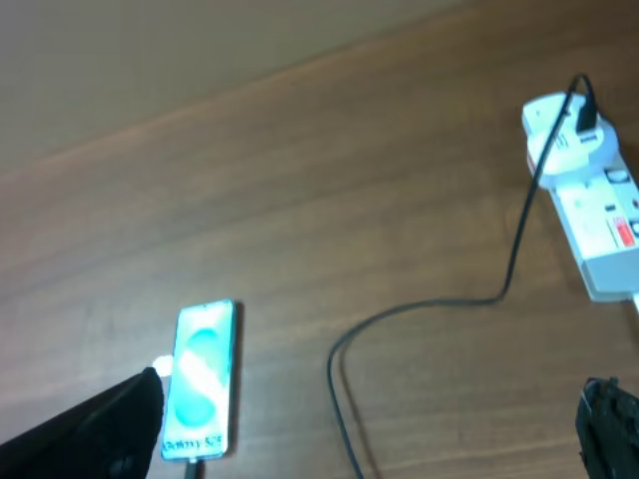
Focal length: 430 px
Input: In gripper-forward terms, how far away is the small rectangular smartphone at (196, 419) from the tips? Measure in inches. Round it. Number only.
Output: 9
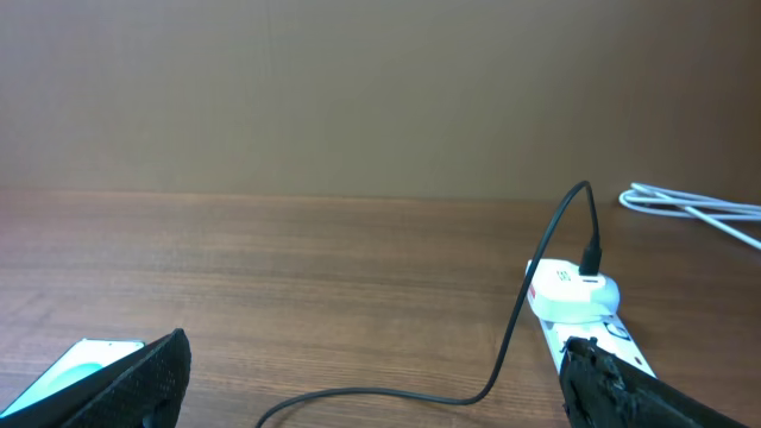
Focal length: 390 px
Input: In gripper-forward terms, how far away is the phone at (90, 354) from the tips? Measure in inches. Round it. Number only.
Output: 7
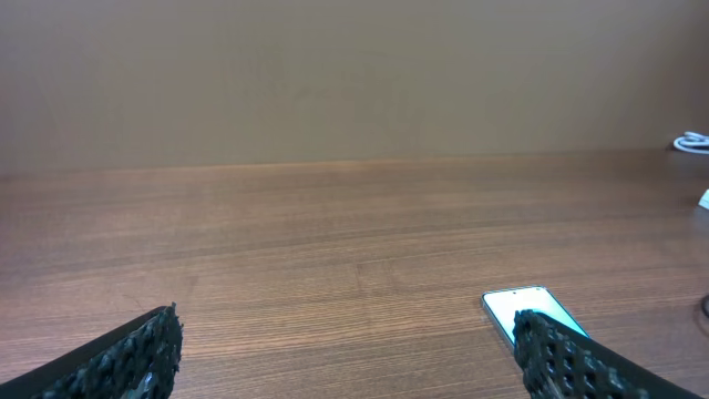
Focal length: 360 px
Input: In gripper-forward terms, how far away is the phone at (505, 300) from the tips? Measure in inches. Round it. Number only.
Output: 8
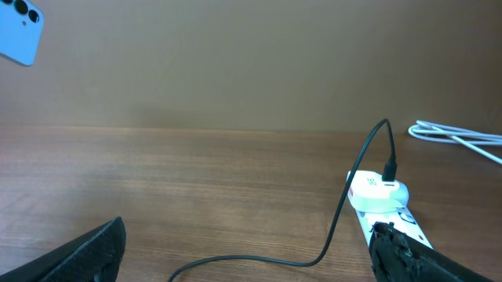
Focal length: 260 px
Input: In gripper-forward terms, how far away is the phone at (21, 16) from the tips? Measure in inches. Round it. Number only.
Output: 9
